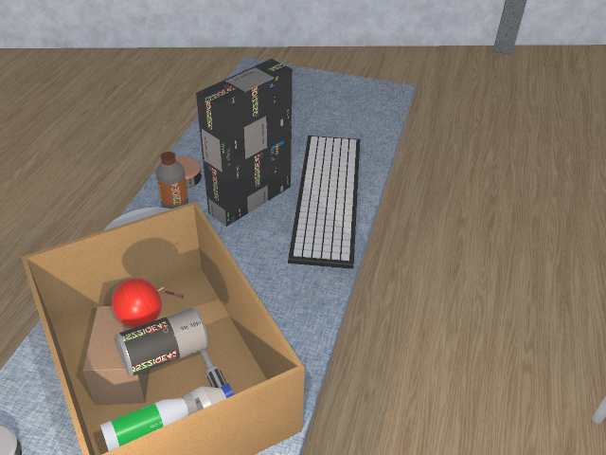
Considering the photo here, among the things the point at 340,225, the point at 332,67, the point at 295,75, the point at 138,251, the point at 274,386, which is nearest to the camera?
the point at 274,386

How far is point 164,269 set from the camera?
3.840 ft

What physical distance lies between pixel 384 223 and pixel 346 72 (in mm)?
1129

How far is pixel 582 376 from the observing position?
184.3cm

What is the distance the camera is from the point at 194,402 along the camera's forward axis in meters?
0.902

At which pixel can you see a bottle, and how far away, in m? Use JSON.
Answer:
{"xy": [171, 182], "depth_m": 1.298}

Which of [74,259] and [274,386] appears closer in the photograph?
[274,386]

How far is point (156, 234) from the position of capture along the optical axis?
1108 millimetres

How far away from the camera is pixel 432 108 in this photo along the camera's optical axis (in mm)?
2915

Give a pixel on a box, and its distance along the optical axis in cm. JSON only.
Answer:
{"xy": [246, 139], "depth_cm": 122.4}

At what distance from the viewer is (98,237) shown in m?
1.048

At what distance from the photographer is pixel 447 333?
1.949 m

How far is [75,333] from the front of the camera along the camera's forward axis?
1.101 m

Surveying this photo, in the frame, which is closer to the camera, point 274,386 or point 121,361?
point 274,386

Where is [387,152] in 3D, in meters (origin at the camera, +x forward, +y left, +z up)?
(1.529, -0.208, 0.185)

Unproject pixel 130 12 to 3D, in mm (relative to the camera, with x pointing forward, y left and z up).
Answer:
(3157, 875, 1085)

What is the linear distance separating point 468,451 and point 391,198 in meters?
1.047

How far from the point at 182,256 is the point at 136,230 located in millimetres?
121

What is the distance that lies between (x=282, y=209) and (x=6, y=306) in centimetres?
113.1
